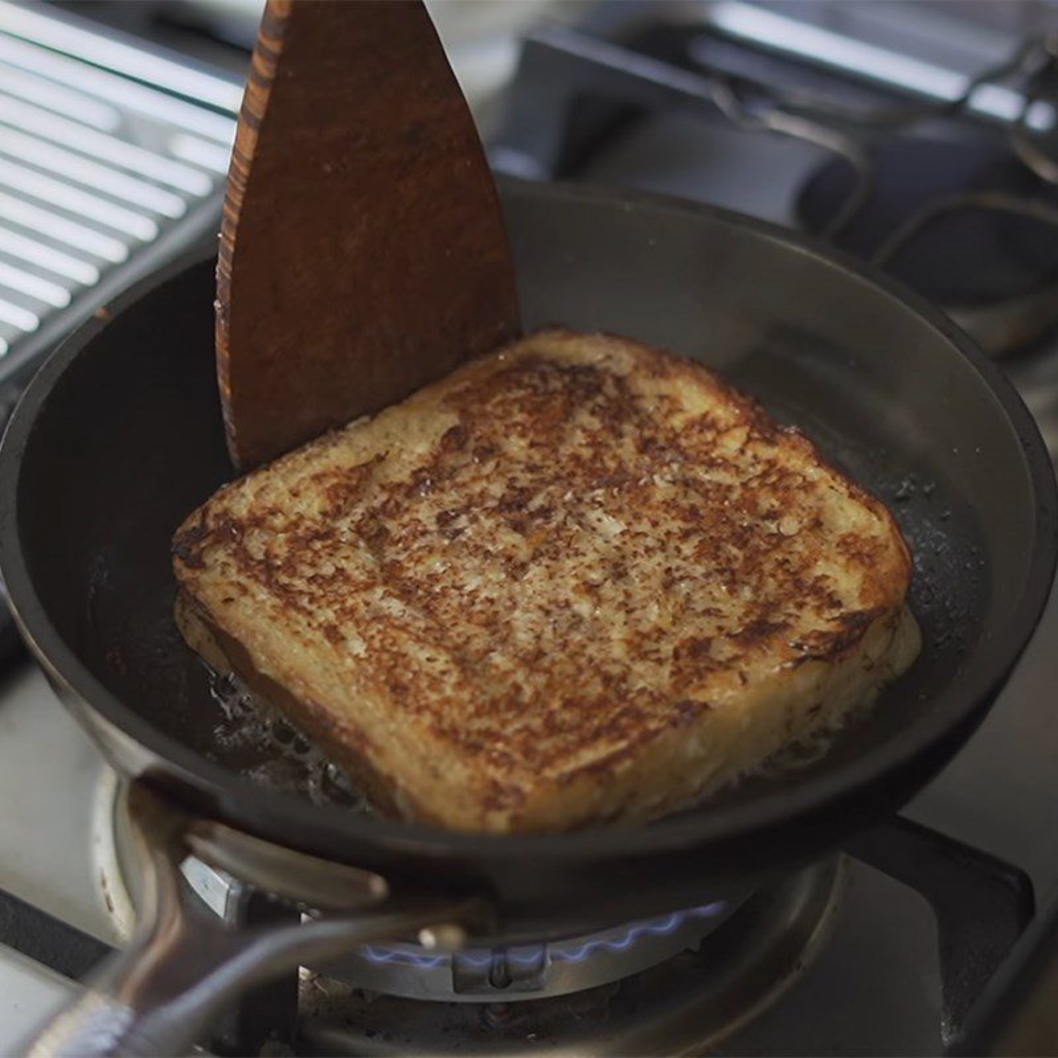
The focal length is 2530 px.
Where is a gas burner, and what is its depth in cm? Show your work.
Pixel: (529, 960)
Opposite edges: (331, 976), (735, 909)
Span in the image = √((735 - 331)² + (976 - 909)²) = 410 px
Actual span ≈ 7.8 cm
Distance = focal length × actual span / span in the image = 2530 × 7.8 / 410 = 48.1 cm
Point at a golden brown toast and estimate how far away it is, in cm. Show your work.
Pixel: (554, 590)
Opposite edges: (184, 595), (909, 579)
Span in the image = √((909 - 184)² + (595 - 579)²) = 725 px
Actual span ≈ 14.1 cm
Distance = focal length × actual span / span in the image = 2530 × 14.1 / 725 = 49.2 cm
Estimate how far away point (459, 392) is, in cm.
54.1
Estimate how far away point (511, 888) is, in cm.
41.4
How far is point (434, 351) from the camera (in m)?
0.546
